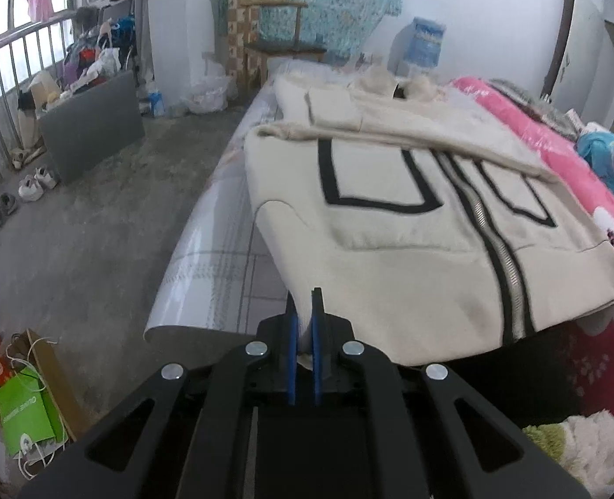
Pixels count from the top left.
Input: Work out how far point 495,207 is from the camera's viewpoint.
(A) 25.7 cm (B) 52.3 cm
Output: A
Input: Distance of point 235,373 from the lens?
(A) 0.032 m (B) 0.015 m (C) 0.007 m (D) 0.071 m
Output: D
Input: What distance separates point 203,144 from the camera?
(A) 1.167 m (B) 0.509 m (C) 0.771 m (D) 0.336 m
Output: A
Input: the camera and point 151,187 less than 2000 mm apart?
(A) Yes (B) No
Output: A
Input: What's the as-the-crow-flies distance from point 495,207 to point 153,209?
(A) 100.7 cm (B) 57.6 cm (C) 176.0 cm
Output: A
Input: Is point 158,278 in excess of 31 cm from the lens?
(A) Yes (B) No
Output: A
